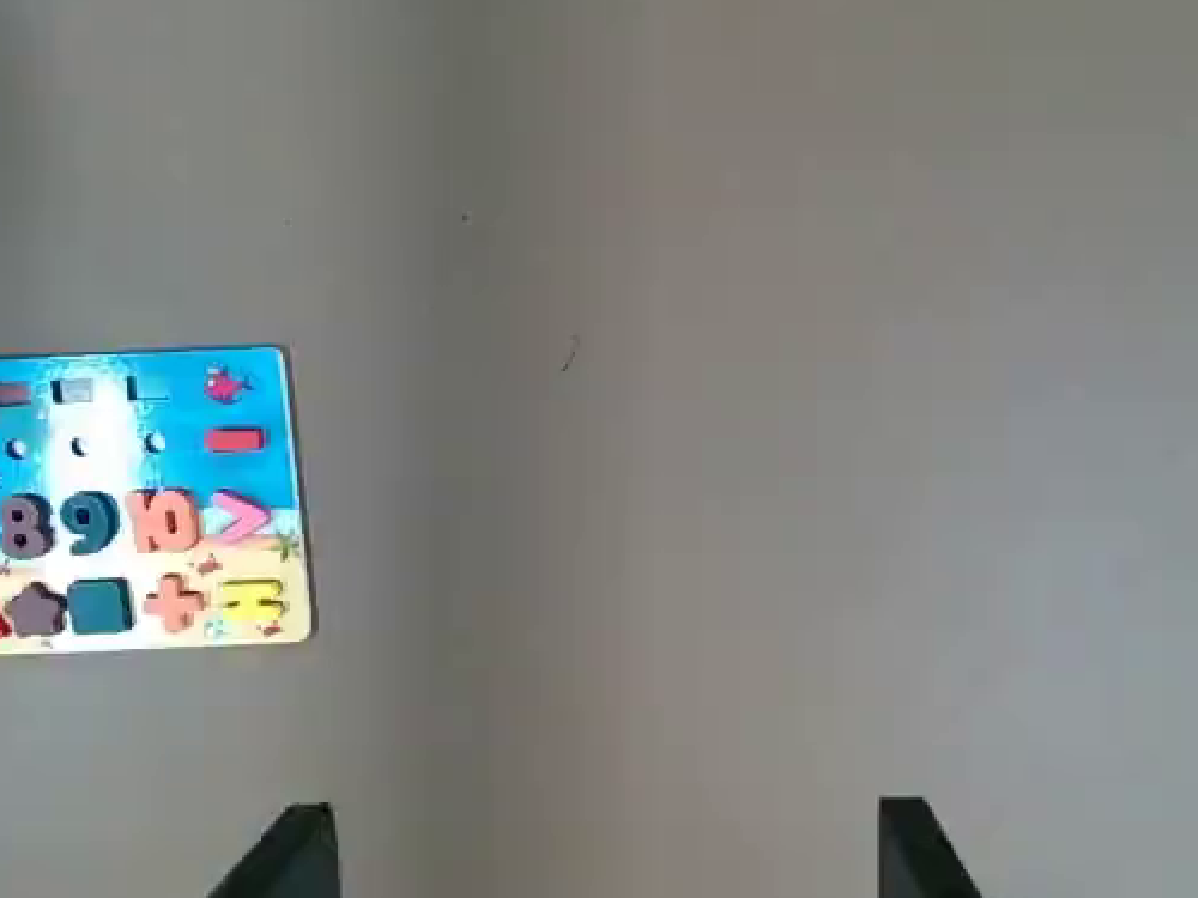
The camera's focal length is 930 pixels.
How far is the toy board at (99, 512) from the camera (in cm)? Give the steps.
Real span ≈ 17.8 cm
Edges: (93, 356), (105, 648)
Span in the image = √((105 - 93)² + (648 - 356)²) = 292 px
Depth = focal length × real span / span in the image = 930 × 17.8 / 292 = 56.7 cm
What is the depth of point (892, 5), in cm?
50.8
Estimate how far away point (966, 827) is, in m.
0.581
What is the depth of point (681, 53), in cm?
51.3
